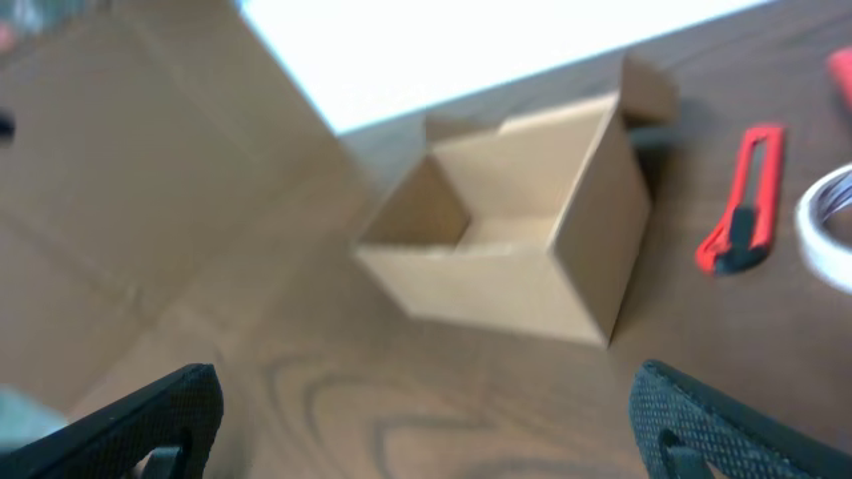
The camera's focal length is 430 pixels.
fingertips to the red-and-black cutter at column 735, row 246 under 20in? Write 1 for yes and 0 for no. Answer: 1
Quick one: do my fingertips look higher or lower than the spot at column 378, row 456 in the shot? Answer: In the shot, the fingertips appear higher than the spot at column 378, row 456.
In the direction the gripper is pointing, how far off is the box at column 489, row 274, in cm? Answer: Approx. 17.5cm.
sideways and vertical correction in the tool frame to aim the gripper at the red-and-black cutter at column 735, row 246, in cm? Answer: Go 19.7cm to the right and 4.7cm down.
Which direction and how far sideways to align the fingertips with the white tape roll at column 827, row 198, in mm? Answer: Close to 238mm to the right.
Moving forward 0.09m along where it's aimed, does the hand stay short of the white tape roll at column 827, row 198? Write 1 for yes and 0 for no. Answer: 1
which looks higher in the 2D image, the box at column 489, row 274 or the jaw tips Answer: In the 2D image, the box at column 489, row 274 appears higher than the jaw tips.
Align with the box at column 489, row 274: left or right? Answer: Hmm, right.
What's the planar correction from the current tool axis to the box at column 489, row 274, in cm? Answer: Move 4.3cm to the right and 6.8cm down.
